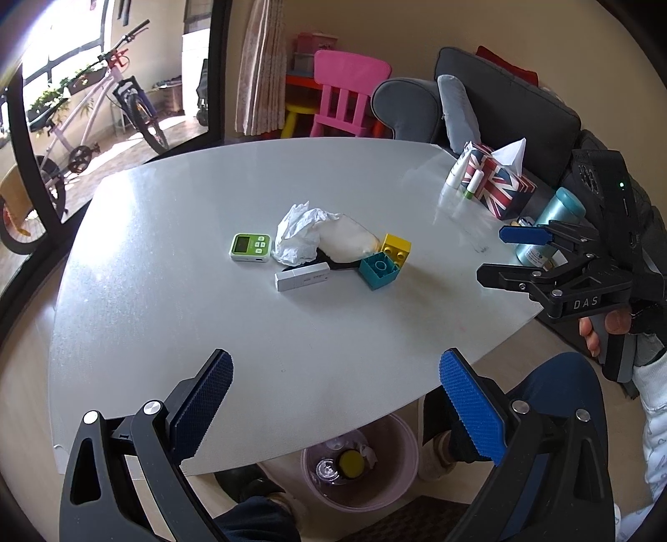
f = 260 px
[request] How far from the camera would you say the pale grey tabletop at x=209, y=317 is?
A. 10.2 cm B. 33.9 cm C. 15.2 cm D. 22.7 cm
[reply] D
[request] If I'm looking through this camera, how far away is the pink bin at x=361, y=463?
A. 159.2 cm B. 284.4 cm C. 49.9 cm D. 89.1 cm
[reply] C
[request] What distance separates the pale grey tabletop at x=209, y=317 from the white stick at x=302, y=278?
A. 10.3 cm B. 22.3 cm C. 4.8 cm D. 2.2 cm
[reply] A
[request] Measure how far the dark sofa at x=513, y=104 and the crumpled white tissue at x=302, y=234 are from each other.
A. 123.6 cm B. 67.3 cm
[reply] A
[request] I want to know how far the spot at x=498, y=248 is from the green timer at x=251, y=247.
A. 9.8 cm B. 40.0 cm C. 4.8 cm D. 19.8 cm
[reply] B
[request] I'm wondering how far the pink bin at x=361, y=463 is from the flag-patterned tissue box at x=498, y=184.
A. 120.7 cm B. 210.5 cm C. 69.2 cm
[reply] C
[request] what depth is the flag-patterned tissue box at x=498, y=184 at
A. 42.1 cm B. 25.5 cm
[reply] A
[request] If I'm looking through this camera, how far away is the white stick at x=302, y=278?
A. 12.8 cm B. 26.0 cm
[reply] B
